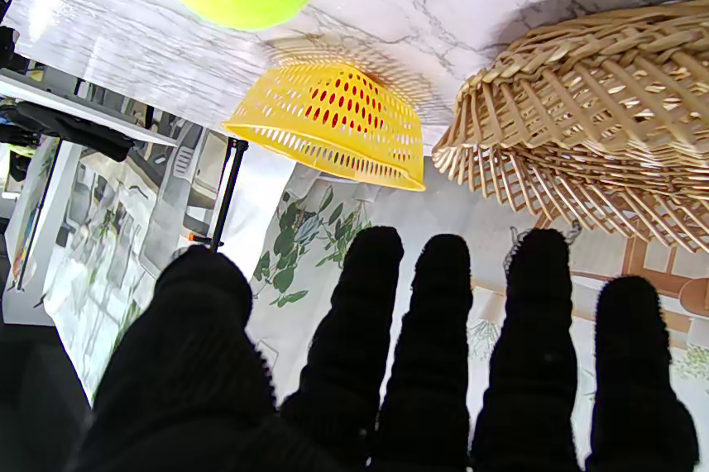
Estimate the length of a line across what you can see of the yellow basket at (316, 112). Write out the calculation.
True size ≈ 15.3 cm
Opposite edges: (252, 87), (421, 150)
Size in the image = √((421 − 252)² + (150 − 87)²) = 180 px
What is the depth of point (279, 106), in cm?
34.7
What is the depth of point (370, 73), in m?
0.364
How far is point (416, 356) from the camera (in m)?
0.122
